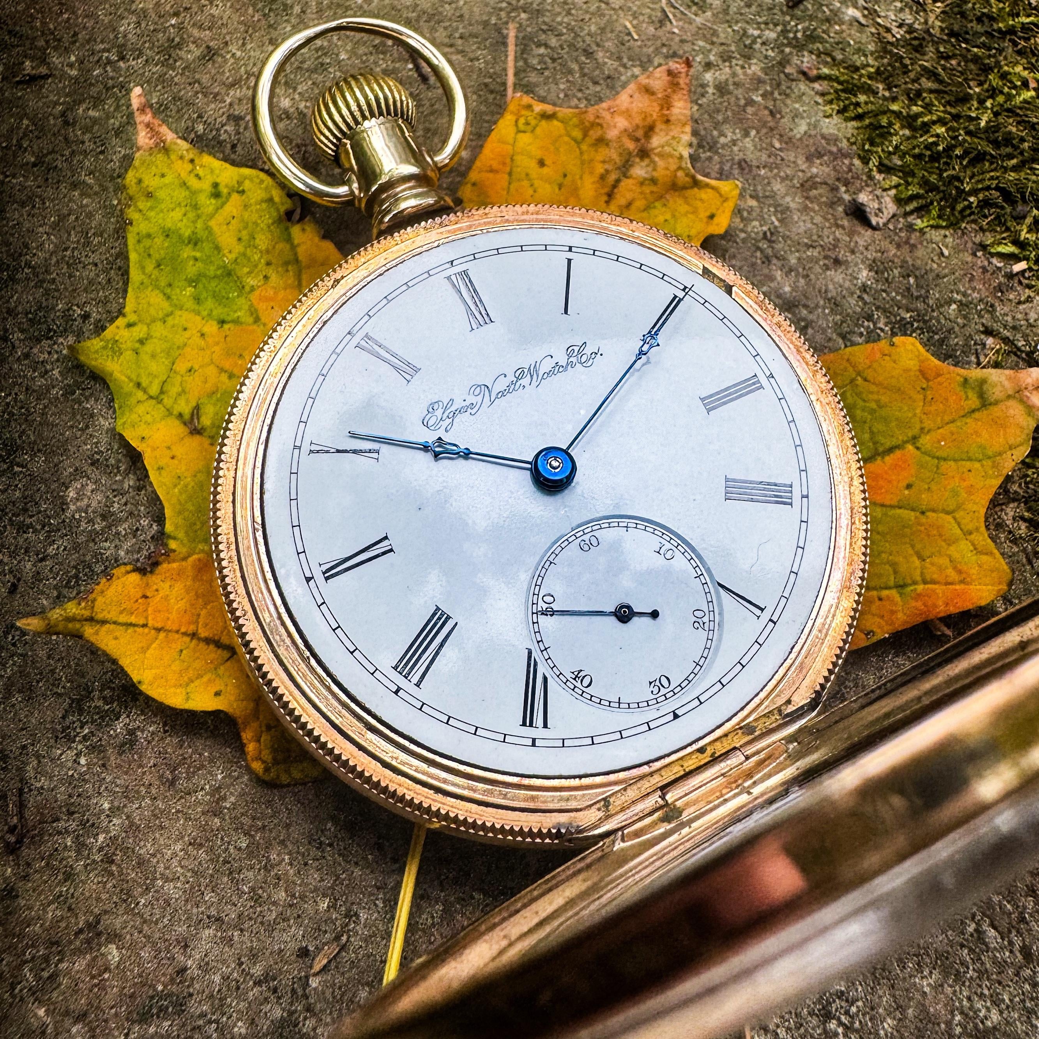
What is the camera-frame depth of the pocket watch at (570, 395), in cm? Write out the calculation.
Edges: (404, 25), (404, 816)
Actual size across the view ~ 6.3 cm
Size in pixels = 816 - 25 = 791 px
Focal length ~ 1480 px
Distance = focal length * actual size / size in pixels = 1480 * 6.3 / 791 = 11.8 cm
